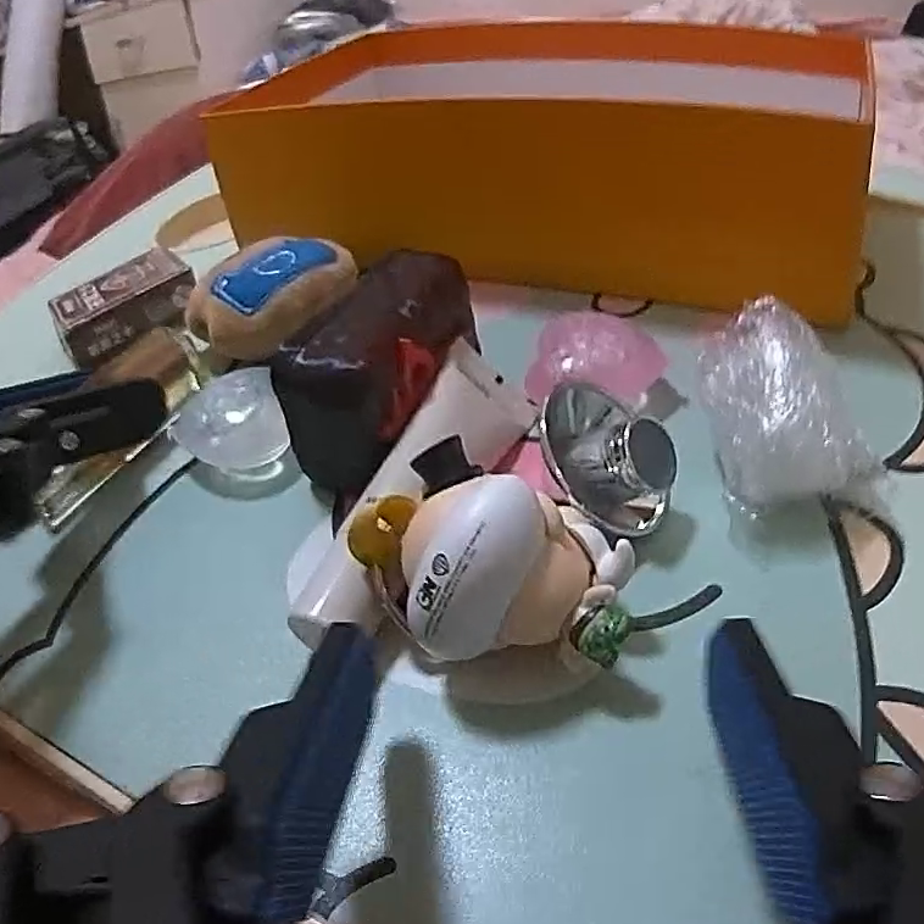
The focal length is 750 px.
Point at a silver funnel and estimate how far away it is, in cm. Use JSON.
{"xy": [616, 457], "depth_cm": 15.1}
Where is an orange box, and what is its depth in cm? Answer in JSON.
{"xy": [543, 189], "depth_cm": 22.0}
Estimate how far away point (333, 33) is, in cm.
147.0
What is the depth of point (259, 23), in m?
1.435
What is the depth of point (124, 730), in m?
0.133
